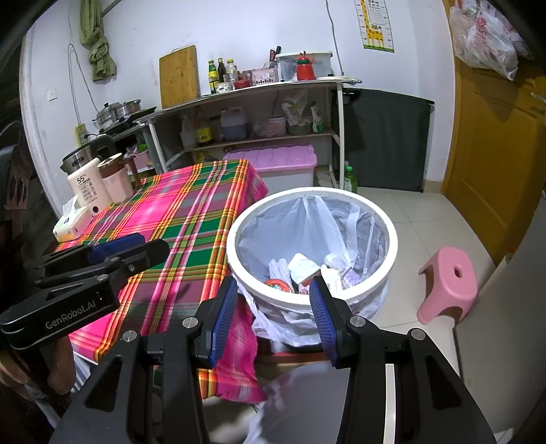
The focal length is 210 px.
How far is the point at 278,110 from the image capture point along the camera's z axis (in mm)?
1230

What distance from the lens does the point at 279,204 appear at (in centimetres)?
37.8

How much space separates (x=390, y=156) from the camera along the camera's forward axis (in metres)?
1.149

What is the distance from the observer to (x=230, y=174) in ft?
1.636

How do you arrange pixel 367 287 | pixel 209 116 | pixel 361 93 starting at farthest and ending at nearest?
pixel 209 116, pixel 361 93, pixel 367 287

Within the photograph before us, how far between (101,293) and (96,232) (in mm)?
486

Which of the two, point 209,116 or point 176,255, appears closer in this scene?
point 176,255

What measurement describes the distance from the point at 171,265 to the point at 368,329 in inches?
11.01

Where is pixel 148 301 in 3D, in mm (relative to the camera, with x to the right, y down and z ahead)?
(-160, 94, 232)

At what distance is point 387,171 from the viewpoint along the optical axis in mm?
1212

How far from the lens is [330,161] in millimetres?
1407

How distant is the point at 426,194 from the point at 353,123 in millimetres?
736

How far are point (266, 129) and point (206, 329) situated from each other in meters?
1.265

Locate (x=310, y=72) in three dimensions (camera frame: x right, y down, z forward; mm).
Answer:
(177, -700, 732)

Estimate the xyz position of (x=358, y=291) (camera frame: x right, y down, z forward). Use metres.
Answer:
(0.091, 0.064, 0.200)

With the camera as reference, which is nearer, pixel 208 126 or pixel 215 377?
pixel 215 377

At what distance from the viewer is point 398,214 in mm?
1075

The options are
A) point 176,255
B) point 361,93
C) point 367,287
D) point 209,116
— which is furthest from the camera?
point 209,116

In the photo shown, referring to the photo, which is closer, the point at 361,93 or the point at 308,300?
the point at 308,300

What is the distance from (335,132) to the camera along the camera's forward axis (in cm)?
111.6

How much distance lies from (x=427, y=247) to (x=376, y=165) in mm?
637

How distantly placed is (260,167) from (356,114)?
27.35 inches

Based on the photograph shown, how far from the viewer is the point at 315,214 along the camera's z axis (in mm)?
389
